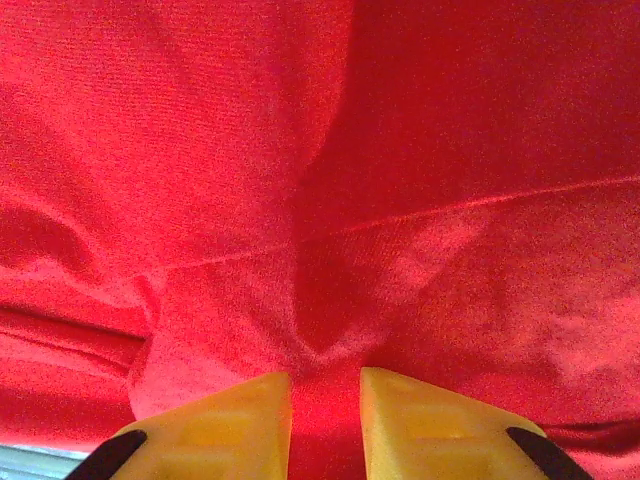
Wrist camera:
Whether the t-shirt at (200, 150) is to the gripper's right.
=> no
